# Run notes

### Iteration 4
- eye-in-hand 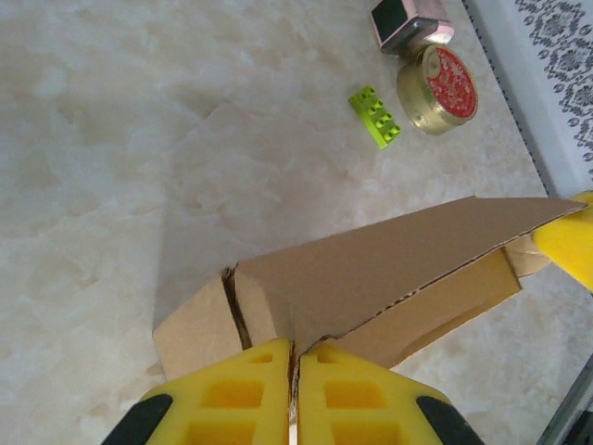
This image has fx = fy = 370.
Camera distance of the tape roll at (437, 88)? 0.404 m.
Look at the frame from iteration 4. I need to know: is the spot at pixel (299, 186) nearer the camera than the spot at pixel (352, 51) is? Yes.

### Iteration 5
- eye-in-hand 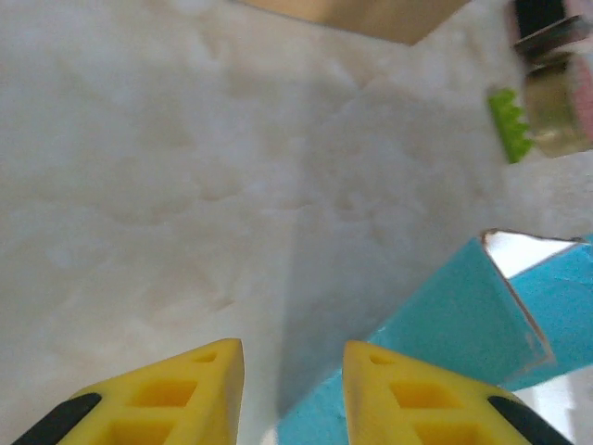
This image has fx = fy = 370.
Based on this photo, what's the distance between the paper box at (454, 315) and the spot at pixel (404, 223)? 0.151 m.

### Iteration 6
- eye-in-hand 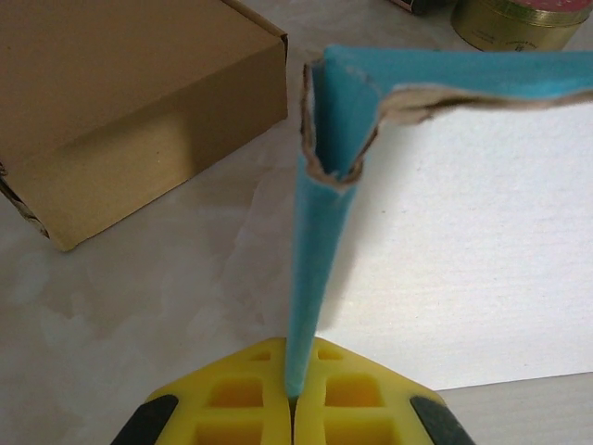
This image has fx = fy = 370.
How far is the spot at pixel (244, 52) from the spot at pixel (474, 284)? 0.157 m.
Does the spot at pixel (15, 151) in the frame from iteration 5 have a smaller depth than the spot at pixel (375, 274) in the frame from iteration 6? No.

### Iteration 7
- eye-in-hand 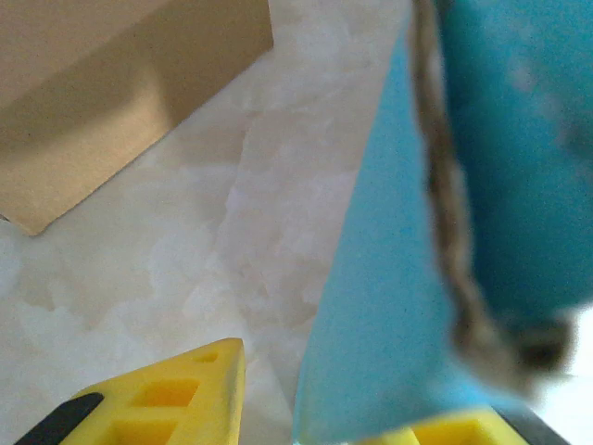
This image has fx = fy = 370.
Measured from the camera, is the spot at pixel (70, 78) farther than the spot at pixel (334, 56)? No.
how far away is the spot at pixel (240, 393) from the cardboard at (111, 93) 0.118 m.
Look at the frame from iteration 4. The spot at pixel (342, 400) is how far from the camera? 0.072 m.
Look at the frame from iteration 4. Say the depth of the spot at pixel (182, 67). 0.294 m.
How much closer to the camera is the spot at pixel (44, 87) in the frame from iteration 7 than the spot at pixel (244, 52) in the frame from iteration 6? 0.065 m.
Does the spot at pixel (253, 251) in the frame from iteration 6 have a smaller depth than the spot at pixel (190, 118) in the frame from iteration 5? No.
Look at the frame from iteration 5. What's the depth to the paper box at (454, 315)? 0.082 m.
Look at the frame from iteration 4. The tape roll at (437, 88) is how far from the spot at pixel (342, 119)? 0.124 m.
